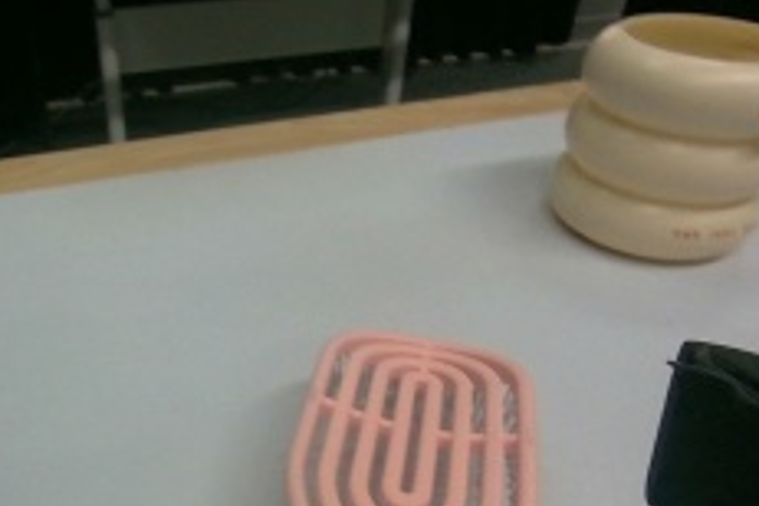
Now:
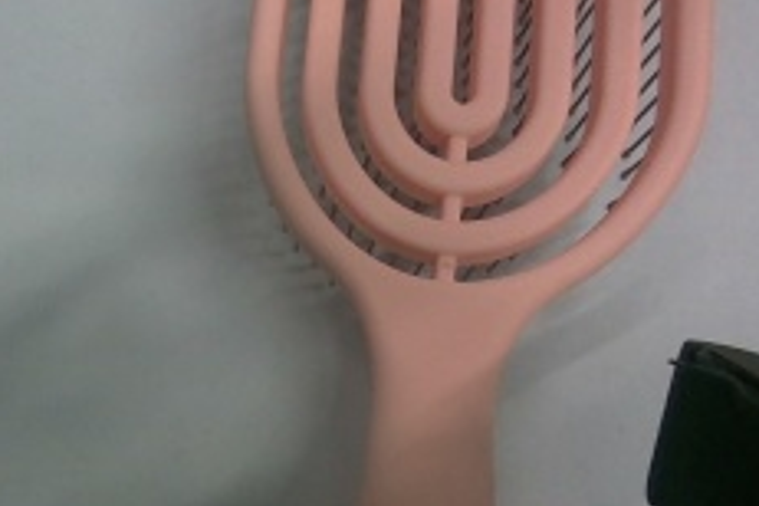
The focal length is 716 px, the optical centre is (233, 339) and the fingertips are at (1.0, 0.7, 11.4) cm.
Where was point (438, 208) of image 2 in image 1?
out of view
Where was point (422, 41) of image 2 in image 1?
[385, 462]
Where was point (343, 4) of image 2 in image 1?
[344, 438]
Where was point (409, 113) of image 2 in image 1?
[376, 495]
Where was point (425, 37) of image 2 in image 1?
[387, 460]
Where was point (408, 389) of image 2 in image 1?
out of view
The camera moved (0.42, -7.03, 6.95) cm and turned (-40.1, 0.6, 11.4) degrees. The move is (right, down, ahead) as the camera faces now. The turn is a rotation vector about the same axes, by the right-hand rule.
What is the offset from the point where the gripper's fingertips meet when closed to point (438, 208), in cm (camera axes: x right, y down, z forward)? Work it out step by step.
Match in image 1: out of view, so can't triangulate
Estimated depth ≈ 12.0 cm
Right of the camera = (x - centre x) × depth / focal length = (438 - 233) × 12.0 / 716 = 3.4 cm
Down from the camera = (y - centre y) × depth / focal length = (208 - 339) × 12.0 / 716 = -2.2 cm
From the fingertips = (right, down, depth) - fingertips = (3.4, -2.2, 12.0) - (1.0, 0.7, 11.4) = (2.4, -2.9, 0.6) cm
Would closing now pinch that exact spot? no
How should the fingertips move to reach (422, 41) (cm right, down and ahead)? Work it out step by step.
Match in image 1: (385, 462)
Lens distortion: small
With the camera's turn undone = (385, 462) rotated by (40.1, -0.6, -11.4) degrees = (368, -117)
Disparity in y = -117 - 41 = -158 px
Pixels from centre = -117 - 339 = -456 px
Depth = (focal length × move down - pixels from centre × move ahead) / disparity = (716 × (-7.03) - (-456) × 6.95) / (-158) = (-5033.48 - (-3169.2)) / (-158) = -1864.28 / (-158) = 11.8 cm
Right of the camera = (x - centre x) × depth / focal length = (422 - 233) × 11.8 / 716 = 3.1 cm
Down from the camera = (y - centre y) × depth / focal length = (41 - 339) × 11.8 / 716 = -4.9 cm
From the fingertips = (right, down, depth) - fingertips = (3.1, -4.9, 11.8) - (1.0, 0.7, 11.4) = (2.1, -5.6, 0.4) cm
Would closing now pinch that exact spot? no
